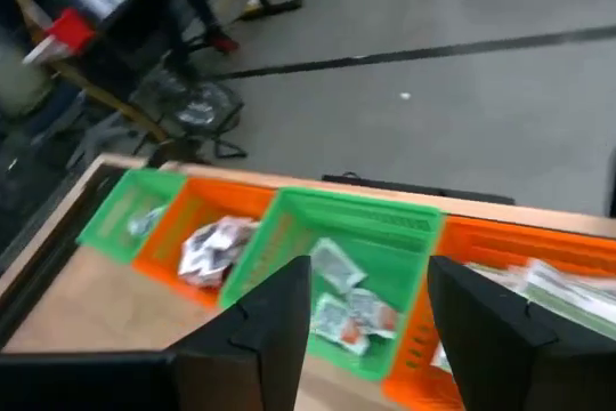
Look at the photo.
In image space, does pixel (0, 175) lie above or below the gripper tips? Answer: Above
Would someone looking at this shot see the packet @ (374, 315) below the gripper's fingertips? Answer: Yes
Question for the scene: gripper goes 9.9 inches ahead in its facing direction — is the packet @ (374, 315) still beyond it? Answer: No
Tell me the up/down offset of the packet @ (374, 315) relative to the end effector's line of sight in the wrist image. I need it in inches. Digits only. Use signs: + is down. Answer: +4.5
